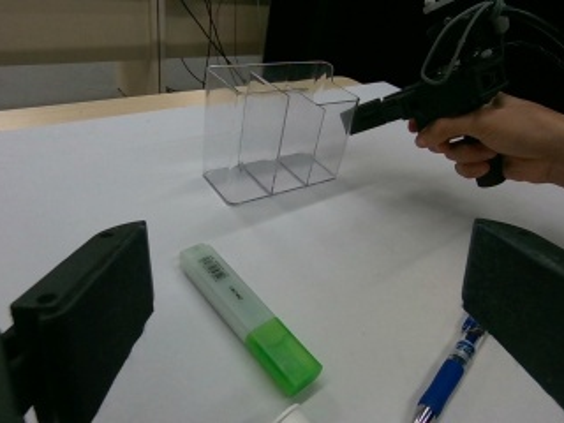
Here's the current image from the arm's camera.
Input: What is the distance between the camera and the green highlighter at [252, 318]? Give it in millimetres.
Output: Approx. 224 millimetres
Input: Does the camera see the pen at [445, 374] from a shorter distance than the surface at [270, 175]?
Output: Yep
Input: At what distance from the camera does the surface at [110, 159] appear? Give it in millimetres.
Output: Approx. 361 millimetres
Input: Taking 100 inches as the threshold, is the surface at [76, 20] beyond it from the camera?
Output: Nope
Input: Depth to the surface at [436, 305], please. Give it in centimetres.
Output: Approx. 27.7 centimetres
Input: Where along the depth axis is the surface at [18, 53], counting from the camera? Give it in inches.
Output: Approx. 55.1 inches
